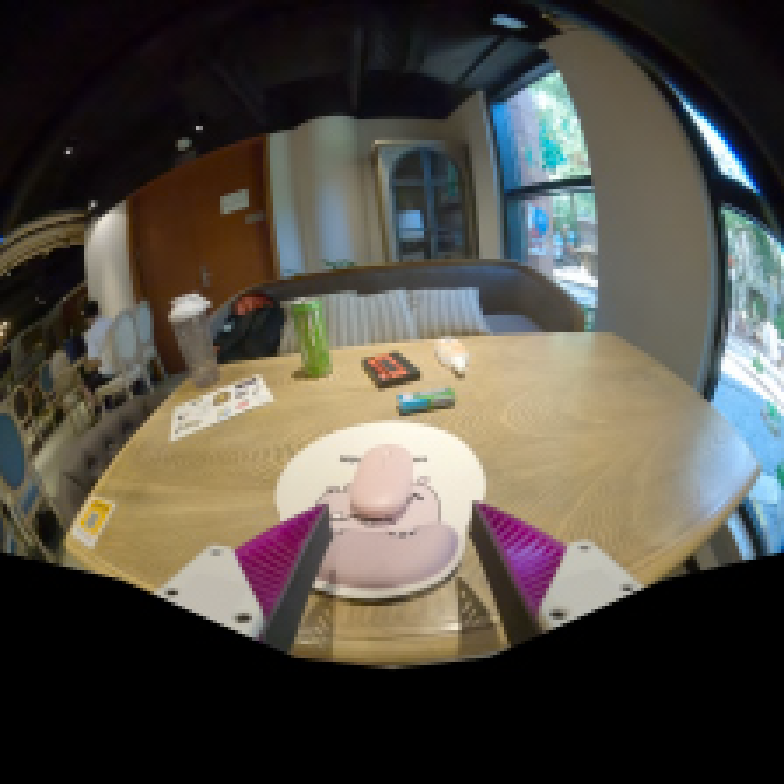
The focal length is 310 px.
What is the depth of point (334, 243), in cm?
271.7
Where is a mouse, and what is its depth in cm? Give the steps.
Pixel: (383, 484)
Edges: (355, 481), (411, 481)
Size in the image = 411 - 355 = 56 px
Real size ~ 5.7 cm
Depth = focal length * real size / size in the image = 310 * 5.7 / 56 = 31.6 cm
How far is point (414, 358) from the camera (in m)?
0.622
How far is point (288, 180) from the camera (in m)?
2.376
